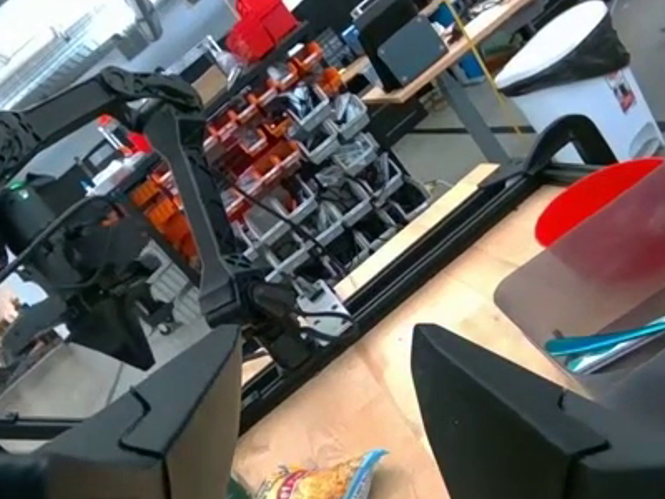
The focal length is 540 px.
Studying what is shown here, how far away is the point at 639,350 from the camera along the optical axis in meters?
0.39

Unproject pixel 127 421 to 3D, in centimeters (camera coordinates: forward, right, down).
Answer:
(6.2, -2.5, 2.1)

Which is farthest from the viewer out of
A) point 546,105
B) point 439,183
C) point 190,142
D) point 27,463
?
point 439,183

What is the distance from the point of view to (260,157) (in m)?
2.25

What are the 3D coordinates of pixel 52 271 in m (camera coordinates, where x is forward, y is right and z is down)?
(0.452, -0.249, 0.020)

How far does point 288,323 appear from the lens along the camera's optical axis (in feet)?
2.11

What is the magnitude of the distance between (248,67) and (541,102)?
1.11m

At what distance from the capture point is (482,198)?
2.320 ft

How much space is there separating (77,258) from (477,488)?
0.46 metres

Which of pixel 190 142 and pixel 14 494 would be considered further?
pixel 190 142

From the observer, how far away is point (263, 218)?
2287 mm

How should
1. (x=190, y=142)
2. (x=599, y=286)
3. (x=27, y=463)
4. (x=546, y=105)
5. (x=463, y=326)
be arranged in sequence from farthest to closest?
(x=546, y=105) → (x=190, y=142) → (x=463, y=326) → (x=599, y=286) → (x=27, y=463)

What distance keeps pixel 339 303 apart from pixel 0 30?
4.17 m

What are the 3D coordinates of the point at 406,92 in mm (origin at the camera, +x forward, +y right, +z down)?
(2193, 288, -628)

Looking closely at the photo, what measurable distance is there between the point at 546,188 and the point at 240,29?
1.77 m

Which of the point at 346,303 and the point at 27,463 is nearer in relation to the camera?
the point at 27,463

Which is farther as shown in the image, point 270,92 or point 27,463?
point 270,92

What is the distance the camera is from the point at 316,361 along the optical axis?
658mm

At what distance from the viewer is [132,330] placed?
47.6 cm

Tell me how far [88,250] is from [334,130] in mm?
1835

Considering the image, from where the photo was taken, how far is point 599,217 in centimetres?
41.4

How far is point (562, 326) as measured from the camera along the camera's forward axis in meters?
0.43

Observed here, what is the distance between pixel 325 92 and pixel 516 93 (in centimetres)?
72.6
